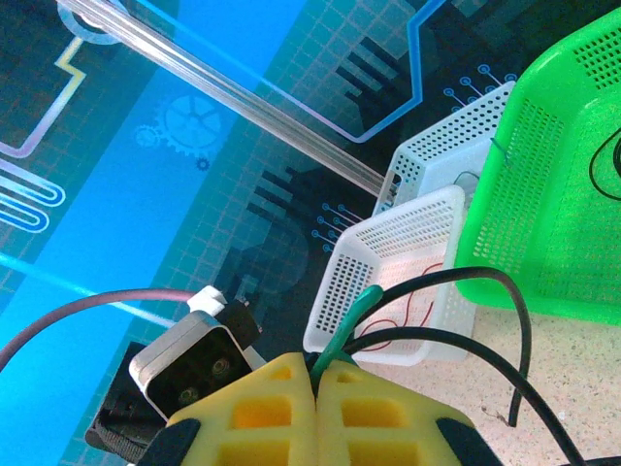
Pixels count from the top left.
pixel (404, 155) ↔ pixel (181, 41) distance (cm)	52.6
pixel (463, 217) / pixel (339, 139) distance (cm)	46.5
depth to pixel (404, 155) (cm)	82.8
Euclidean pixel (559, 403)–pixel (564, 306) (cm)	13.0
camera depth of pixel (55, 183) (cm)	69.2
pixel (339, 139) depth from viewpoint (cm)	89.6
